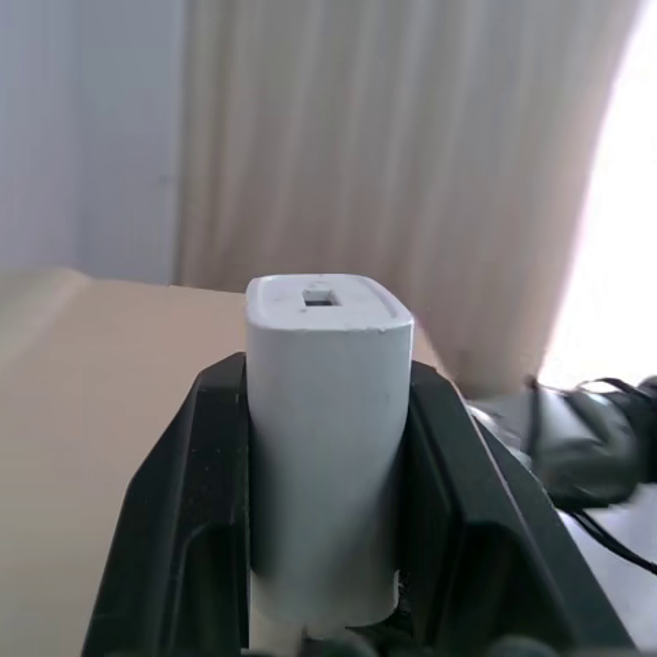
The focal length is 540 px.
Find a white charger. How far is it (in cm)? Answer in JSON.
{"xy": [329, 359], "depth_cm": 6.6}
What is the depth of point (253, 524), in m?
0.075
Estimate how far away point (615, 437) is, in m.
0.294
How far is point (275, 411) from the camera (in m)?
0.069
